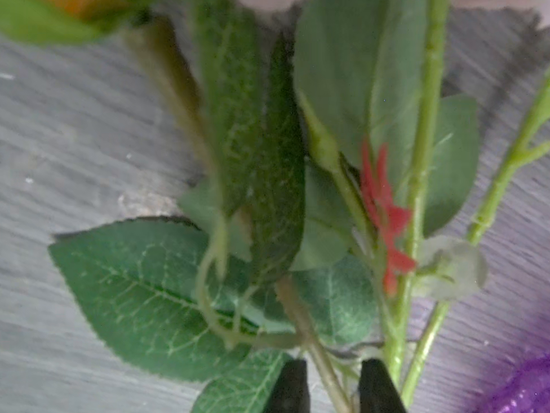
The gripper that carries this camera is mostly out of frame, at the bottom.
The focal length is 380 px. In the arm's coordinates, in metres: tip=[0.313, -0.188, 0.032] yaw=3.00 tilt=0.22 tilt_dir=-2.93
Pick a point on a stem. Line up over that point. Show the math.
Stem: at (329, 378)
Spot straight below the gripper: (316, 336)
Offset right in the picture ≈ 0.003 m
Offset up in the picture ≈ -0.009 m
Picture right, in the arm's axes = (cos(yaw), sin(yaw)) = (cos(3.00), sin(3.00)) = (-0.990, 0.141)
Picture up, in the arm's axes = (-sin(yaw), cos(yaw)) = (-0.141, -0.990)
Move = offset right × picture right + offset up × picture up = 0.003 × (-0.990, 0.141) + (-0.009) × (-0.141, -0.990) = (-0.002, 0.009) m
Target = tip + move = (0.313, -0.188) + (-0.002, 0.009) = (0.311, -0.179) m
Length of the move = √((-0.002)² + 0.009²) = 0.009 m
Lined up before moving (within 0.02 m)? 0.009 < 0.02, so yes
